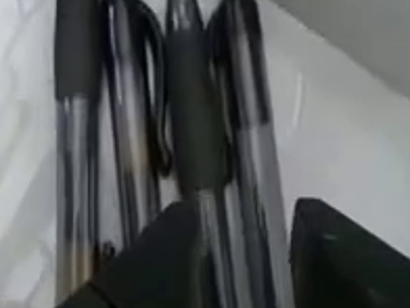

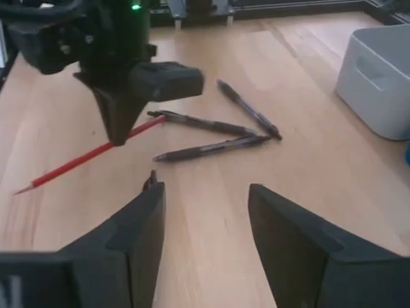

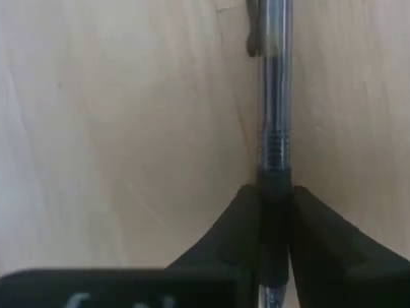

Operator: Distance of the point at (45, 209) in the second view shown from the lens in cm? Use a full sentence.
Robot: The point at (45, 209) in the second view shown is at a depth of 26.2 centimeters.
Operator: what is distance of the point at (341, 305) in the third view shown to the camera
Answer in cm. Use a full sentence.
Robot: The camera sees the point at (341, 305) in the third view shown at a depth of 6.0 centimeters.
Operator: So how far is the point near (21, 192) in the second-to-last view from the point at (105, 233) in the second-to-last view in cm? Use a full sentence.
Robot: distance from the point near (21, 192) in the second-to-last view to the point at (105, 233) in the second-to-last view is roughly 27.1 centimeters
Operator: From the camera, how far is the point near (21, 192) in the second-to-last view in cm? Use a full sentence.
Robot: The range from the camera to the point near (21, 192) in the second-to-last view is 27.4 centimeters.
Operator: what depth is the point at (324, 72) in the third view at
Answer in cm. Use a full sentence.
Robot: The picture puts the point at (324, 72) in the third view at a depth of 7.8 centimeters.
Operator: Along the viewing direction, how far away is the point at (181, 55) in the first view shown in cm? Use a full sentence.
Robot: The range from the camera to the point at (181, 55) in the first view shown is 16.1 centimeters.
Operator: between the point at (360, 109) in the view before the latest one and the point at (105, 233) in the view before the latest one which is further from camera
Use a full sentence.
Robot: Comparing how far the point at (360, 109) in the view before the latest one and the point at (105, 233) in the view before the latest one are from the camera, the farther is the point at (360, 109) in the view before the latest one.
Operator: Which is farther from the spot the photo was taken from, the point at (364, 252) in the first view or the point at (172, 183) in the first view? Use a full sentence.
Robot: In terms of distance to the camera, between the point at (364, 252) in the first view and the point at (172, 183) in the first view the larger belongs to the point at (172, 183) in the first view.
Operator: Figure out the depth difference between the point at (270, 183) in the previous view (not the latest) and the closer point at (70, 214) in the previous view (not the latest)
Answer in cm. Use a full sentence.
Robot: The depth of the point at (270, 183) in the previous view (not the latest) minus the depth of the point at (70, 214) in the previous view (not the latest) comes out to 3.9 centimeters.
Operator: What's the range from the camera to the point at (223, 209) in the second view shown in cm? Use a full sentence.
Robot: The estimated depth of the point at (223, 209) in the second view shown from the camera is 27.4 centimeters.
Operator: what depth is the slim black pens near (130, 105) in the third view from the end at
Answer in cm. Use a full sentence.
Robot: The slim black pens near (130, 105) in the third view from the end has a depth from the camera of 15.8 centimeters.
